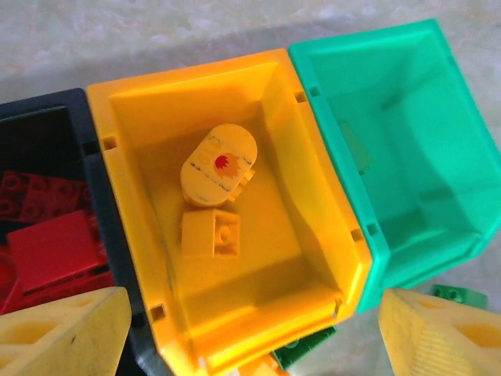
- In this wrist camera shot, should the orange bin near <313, 187> be moved to the right or to the left to line up with the gripper?
- left
- Toward the black bin near <94, 196>: must the green bin near <399, 149> shift left or right in the frame?
- left
- Camera-relative depth: does the green bin near <399, 149> move closer or farther to get to the black bin near <94, 196>?
- closer
- Would the fingertips end up short of the orange bin near <313, 187> if the gripper moved forward exactly 20cm? Reply YES or NO.
- NO
